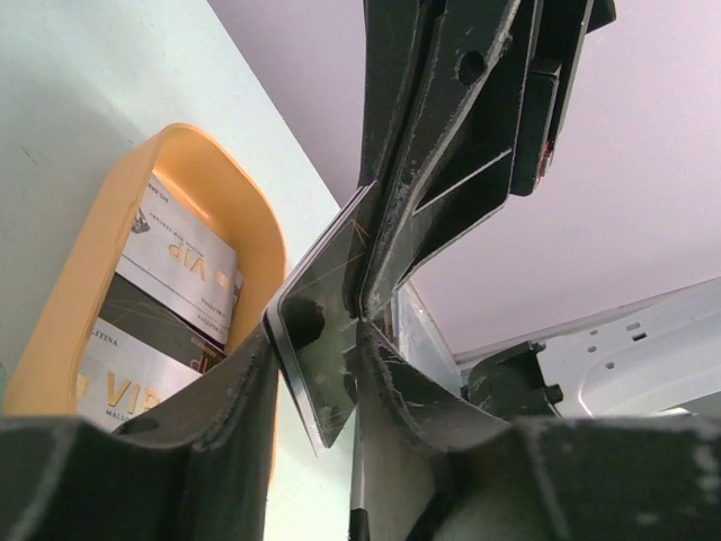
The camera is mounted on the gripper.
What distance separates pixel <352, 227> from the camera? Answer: 143mm.
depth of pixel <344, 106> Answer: 541mm.
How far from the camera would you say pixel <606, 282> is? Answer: 692mm.
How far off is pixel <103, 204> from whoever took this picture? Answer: 201mm.
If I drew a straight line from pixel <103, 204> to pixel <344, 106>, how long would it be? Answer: 385mm.
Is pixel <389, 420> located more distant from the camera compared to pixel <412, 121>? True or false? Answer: False.
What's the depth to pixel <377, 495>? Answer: 85mm.
